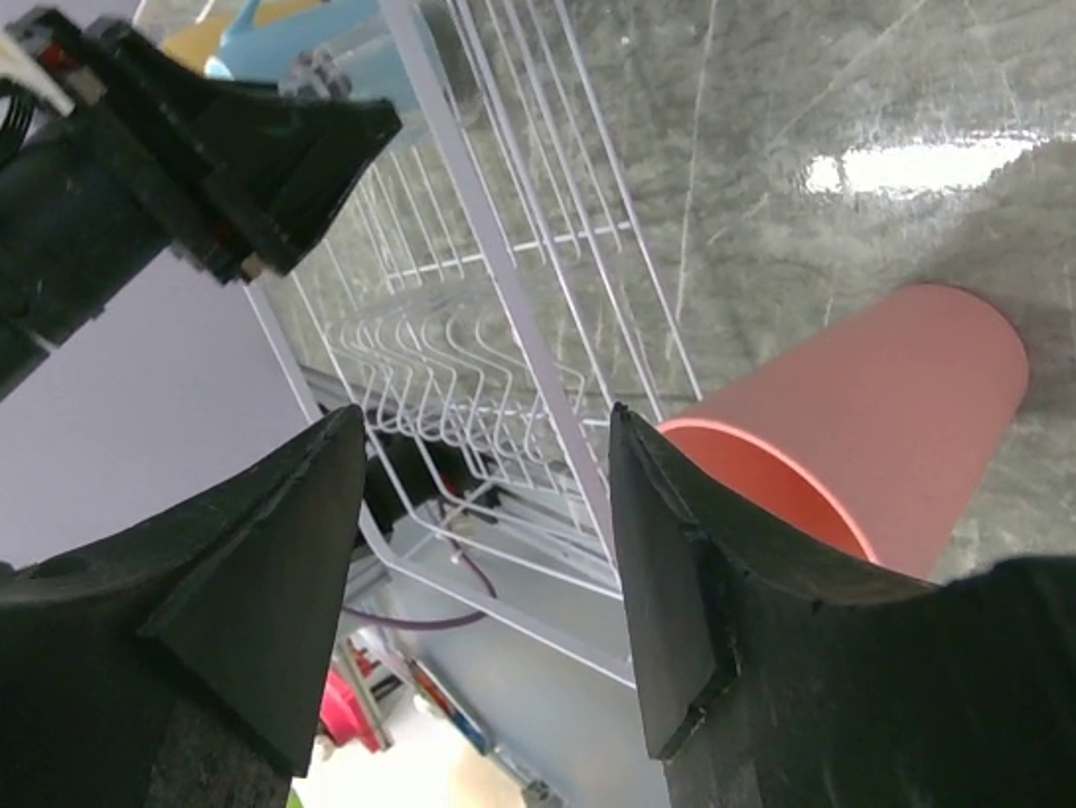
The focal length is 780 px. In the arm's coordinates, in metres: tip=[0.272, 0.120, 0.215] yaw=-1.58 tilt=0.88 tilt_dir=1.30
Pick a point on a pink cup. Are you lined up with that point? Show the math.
Pink cup: at (865, 433)
Spot straight below the gripper: (970, 131)
Gap right in the image ≈ 0.034 m, ignoring height (the point only appears left of the landing spot because of the viewpoint)
Gap up in the image ≈ -0.045 m
Image right, in the arm's axes = (cos(yaw), sin(yaw)) = (cos(-1.58), sin(-1.58)) = (-0.009, -1.000)
Image up, in the arm's axes = (-sin(yaw), cos(yaw)) = (1.000, -0.009)
Move = gap right · image right + gap up · image up = 0.034 · (-0.009, -1.000) + (-0.045) · (1.000, -0.009) = (-0.045, -0.034) m
Goal = tip + move = (0.272, 0.120) + (-0.045, -0.034) = (0.227, 0.086) m
Length of the move = √((-0.045)² + (-0.034)²) = 0.056 m
Lined up (within 0.02 m)? 0.056 ≥ 0.02, so no
